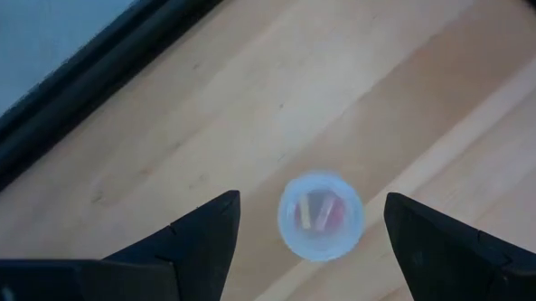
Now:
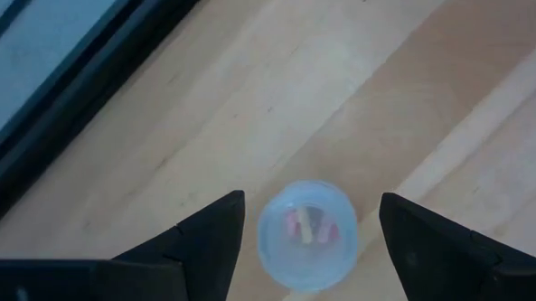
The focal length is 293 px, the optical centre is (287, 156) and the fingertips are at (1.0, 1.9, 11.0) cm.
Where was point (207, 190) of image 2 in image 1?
[218, 175]
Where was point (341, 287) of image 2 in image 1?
[344, 260]
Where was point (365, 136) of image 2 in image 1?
[367, 136]
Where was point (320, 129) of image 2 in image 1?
[326, 128]
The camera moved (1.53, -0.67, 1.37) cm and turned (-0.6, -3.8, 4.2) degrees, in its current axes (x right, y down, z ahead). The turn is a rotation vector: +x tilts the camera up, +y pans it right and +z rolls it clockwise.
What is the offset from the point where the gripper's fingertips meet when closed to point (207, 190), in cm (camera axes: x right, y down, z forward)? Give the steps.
Match in image 1: (218, 175)
Lens distortion: small
Without the rotation = (218, 175) rotated by (0.6, 3.8, -4.2) degrees = (240, 176)
Parallax in x = 240 − 207 = 33 px
Pixels from centre = 240 − 287 = -47 px
Depth = (focal length × move right − pixels from centre × move ahead) / parallax = (293 × 1.53 − (-47) × 1.37) / 33 = (448.29 − (-64.39)) / 33 = 512.68 / 33 = 15.5 cm
Right of the camera = (x − centre x) × depth / focal length = (207 − 287) × 15.5 / 293 = -4.2 cm
Down from the camera = (y − centre y) × depth / focal length = (190 − 156) × 15.5 / 293 = 1.8 cm
Offset = (right, down, depth) − fingertips = (-4.2, 1.8, 15.5) − (1.0, 1.9, 11.0) = (-5.2, -0.1, 4.5) cm
Would the fingertips close on that exact spot? no
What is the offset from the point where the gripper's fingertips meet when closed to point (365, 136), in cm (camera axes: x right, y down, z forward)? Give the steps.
Match in image 1: (367, 136)
Lens distortion: small
Without the rotation = (367, 136) rotated by (0.6, 3.8, -4.2) degrees = (387, 126)
Parallax in x = 387 − 365 = 22 px
Pixels from centre = 387 − 287 = 100 px
Depth = (focal length × move right − pixels from centre × move ahead) / parallax = (293 × 1.53 − 100 × 1.37) / 22 = (448.29 − 137) / 22 = 311.29 / 22 = 14.1 cm
Right of the camera = (x − centre x) × depth / focal length = (365 − 287) × 14.1 / 293 = 3.8 cm
Down from the camera = (y − centre y) × depth / focal length = (136 − 156) × 14.1 / 293 = -1.0 cm
Offset = (right, down, depth) − fingertips = (3.8, -1.0, 14.1) − (1.0, 1.9, 11.0) = (2.8, -2.9, 3.1) cm
Would the fingertips close on that exact spot? no
